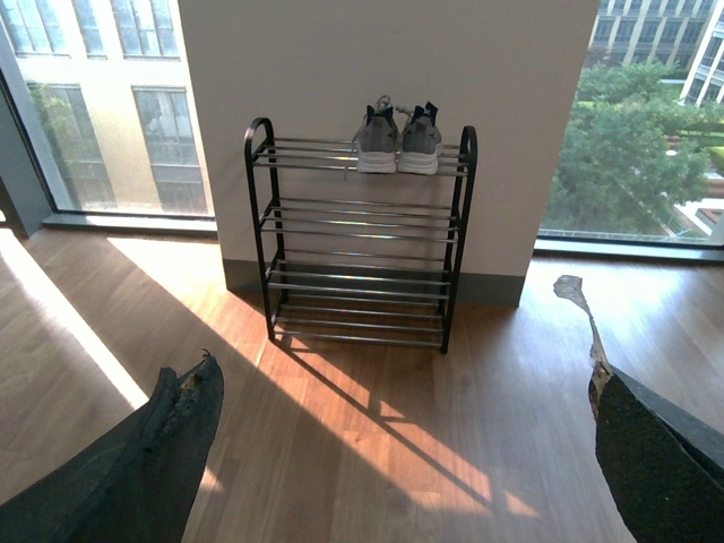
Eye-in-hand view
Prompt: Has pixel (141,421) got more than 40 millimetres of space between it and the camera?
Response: yes

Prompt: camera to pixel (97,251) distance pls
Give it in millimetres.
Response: about 1599 millimetres

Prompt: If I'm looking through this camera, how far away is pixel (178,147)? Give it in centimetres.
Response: about 158.2 centimetres

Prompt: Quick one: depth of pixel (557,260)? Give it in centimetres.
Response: about 154.7 centimetres

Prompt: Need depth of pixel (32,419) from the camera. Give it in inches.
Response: about 38.4 inches

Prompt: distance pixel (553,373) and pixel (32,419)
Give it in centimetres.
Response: about 118.9 centimetres

